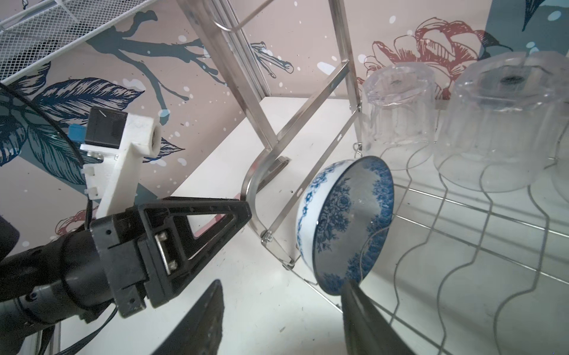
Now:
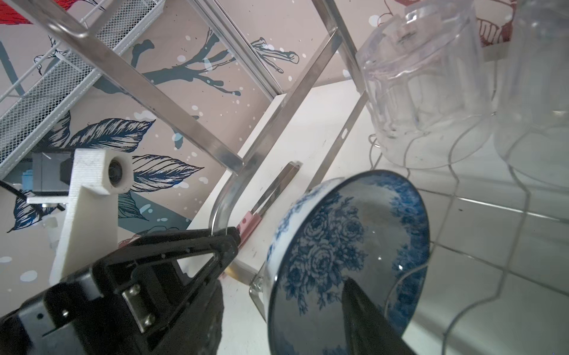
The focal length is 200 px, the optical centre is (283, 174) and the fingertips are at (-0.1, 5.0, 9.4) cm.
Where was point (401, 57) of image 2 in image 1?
[393, 94]
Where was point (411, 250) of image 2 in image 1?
[380, 218]
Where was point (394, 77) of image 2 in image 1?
[386, 105]
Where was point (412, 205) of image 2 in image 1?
[387, 186]
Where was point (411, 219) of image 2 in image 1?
[384, 196]
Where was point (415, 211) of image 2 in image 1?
[387, 191]
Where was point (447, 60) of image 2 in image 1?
[416, 103]
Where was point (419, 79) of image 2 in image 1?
[398, 109]
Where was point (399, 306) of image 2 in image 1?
[369, 253]
